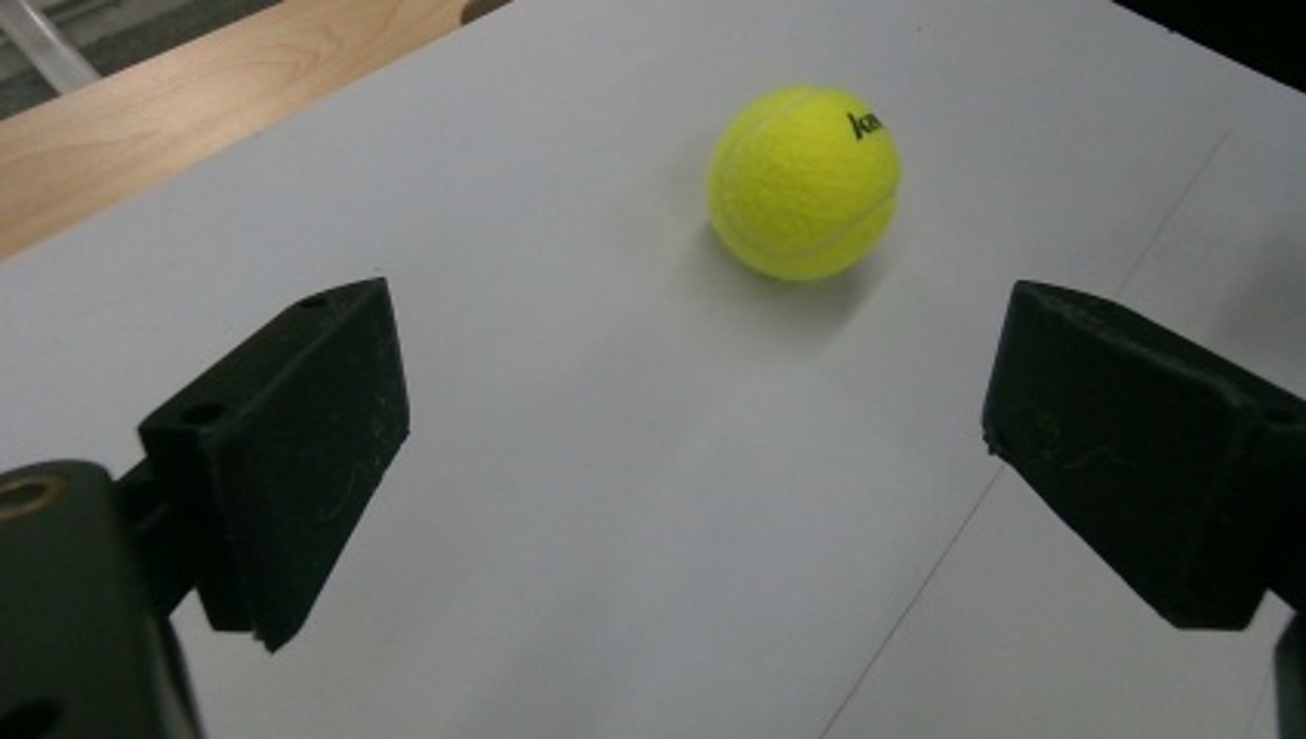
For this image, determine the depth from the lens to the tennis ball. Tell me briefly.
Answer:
20.8 centimeters from the camera.
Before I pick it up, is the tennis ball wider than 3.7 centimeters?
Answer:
yes
